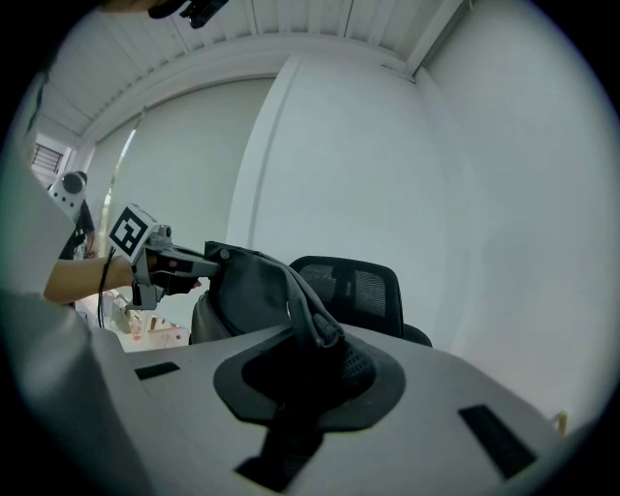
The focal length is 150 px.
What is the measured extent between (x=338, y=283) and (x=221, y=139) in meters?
1.215

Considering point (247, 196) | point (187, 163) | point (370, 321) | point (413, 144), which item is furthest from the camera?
point (187, 163)

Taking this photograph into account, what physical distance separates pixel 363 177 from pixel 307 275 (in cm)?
51.7

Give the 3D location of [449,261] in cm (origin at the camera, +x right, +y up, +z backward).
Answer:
(75.9, -7.0, -63.9)

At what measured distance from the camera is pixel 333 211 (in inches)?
24.03

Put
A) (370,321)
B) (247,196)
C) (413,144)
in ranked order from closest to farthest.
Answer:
1. (370,321)
2. (247,196)
3. (413,144)

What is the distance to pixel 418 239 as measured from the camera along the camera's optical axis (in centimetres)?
63.4

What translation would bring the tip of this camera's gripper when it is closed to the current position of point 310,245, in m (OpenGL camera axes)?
(-0.005, 0.065, -0.492)

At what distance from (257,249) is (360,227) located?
0.450 meters

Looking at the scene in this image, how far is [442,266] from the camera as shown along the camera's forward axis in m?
0.638

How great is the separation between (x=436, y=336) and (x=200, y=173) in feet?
5.847

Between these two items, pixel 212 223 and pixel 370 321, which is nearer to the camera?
pixel 370 321

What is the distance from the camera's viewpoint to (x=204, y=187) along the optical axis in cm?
79.7

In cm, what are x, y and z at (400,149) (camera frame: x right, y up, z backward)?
(48.5, 55.0, -65.3)

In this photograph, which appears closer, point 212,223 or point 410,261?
point 410,261

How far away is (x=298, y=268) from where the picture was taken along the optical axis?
1.536 ft

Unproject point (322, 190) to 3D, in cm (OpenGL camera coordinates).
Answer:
(3.8, 25.3, -61.0)

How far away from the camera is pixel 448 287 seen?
630 millimetres

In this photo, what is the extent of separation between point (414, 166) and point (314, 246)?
71.4 cm

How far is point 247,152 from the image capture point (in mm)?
576

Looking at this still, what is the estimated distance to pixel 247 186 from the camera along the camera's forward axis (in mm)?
576

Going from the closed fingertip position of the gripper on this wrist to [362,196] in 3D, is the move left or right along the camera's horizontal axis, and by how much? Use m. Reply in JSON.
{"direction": "right", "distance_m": 0.231}

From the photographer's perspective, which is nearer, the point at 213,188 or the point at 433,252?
the point at 433,252

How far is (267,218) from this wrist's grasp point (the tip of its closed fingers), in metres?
0.544

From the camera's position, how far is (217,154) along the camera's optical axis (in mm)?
803

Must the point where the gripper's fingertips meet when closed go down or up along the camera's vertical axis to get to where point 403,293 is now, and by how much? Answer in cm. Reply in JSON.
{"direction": "down", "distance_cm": 16.0}

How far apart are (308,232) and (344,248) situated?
164mm
